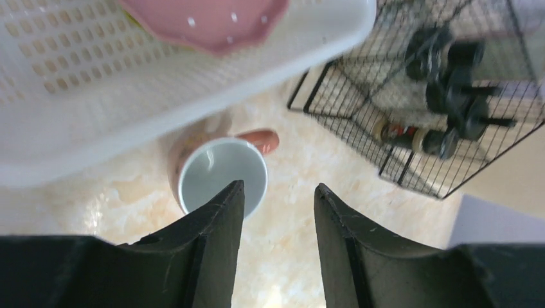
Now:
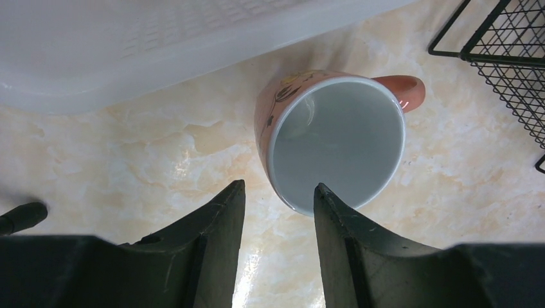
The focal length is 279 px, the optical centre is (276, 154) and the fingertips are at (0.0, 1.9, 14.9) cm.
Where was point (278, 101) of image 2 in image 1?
[181, 157]
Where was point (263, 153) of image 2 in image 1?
[175, 192]
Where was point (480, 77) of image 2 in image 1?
[320, 122]
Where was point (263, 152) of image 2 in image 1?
[175, 191]
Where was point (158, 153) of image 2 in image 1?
[86, 208]
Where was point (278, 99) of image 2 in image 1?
[181, 155]
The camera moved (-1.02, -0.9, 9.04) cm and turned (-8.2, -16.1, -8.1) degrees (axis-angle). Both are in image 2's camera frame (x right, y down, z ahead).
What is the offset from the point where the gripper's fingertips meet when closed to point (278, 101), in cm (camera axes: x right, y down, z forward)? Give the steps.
In image 1: (181, 157)
Lens distortion: small
Without the rotation = (181, 157) rotated by (8.2, 16.1, 8.1) degrees = (265, 110)
Disparity in x = 265 - 278 = -13 px
Pixels from centre = 265 - 276 = -11 px
Depth = (focal length × move right - pixels from centre × move ahead) / disparity = (279 × (-1.02) - (-11) × 9.04) / (-13) = (-284.58 - (-99.44)) / (-13) = -185.14 / (-13) = 14.2 cm
Right of the camera = (x - centre x) × depth / focal length = (278 - 276) × 14.2 / 279 = 0.1 cm
Down from the camera = (y - centre y) × depth / focal length = (101 - 154) × 14.2 / 279 = -2.7 cm
From the fingertips = (right, down, depth) - fingertips = (0.1, -2.7, 14.2) - (0.0, 1.9, 14.9) = (0.1, -4.6, -0.7) cm
If I closed now, would that point be between the fingertips? no
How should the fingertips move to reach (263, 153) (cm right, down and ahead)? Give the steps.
In image 1: (175, 192)
Lens distortion: small, but the parallax is too slight for a reliable depth
Depth by eye ≈ 14.5 cm
Right of the camera = (x - centre x) × depth / focal length = (263 - 276) × 14.5 / 279 = -0.7 cm
Down from the camera = (y - centre y) × depth / focal length = (153 - 154) × 14.5 / 279 = -0.1 cm
From the fingertips = (right, down, depth) - fingertips = (-0.7, -0.1, 14.5) - (0.0, 1.9, 14.9) = (-0.7, -2.0, -0.4) cm
If I closed now, would that point be between the fingertips? maybe
